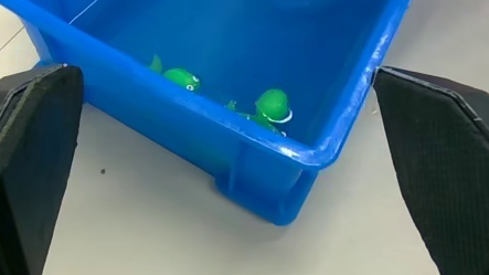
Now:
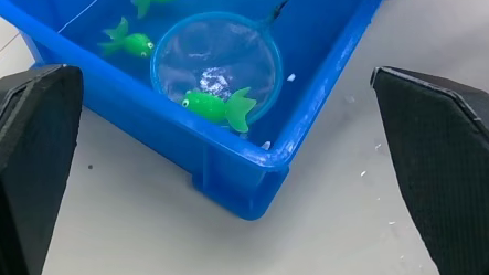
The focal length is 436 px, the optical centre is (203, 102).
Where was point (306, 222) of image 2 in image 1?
[339, 226]
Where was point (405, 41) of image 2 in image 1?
[431, 32]
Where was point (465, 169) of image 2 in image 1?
on the gripper
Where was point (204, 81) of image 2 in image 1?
moved
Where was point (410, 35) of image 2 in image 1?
[435, 27]
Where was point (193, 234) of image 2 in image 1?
[218, 242]
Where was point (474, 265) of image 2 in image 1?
on the gripper
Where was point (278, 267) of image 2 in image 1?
out of view
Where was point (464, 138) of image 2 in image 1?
on the gripper
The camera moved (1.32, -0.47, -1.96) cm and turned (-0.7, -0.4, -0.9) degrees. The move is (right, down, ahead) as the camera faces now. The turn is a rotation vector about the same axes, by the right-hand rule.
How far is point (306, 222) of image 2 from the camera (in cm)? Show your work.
Same point in image 1: (339, 226)
Lens distortion: small
Corrected for the turn = (339, 226) rotated by (0.7, 0.4, 0.9) degrees = (340, 223)
Parallax in x = 340 - 306 = 34 px
Pixels from centre = 340 - 203 = 137 px
Depth = (focal length × move right - pixels from centre × move ahead) / parallax = (436 × 1.32 - 137 × (-1.96)) / 34 = (575.52 - (-268.52)) / 34 = 844.04 / 34 = 24.8 cm
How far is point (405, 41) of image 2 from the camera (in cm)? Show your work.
Same point in image 1: (431, 32)
Lens distortion: small
Corrected for the turn = (431, 32) rotated by (0.7, 0.4, 0.9) degrees = (436, 30)
Parallax in x = 436 - 405 = 31 px
Pixels from centre = 436 - 203 = 233 px
Depth = (focal length × move right - pixels from centre × move ahead) / parallax = (436 × 1.32 - 233 × (-1.96)) / 31 = (575.52 - (-456.68)) / 31 = 1032.2 / 31 = 33.3 cm
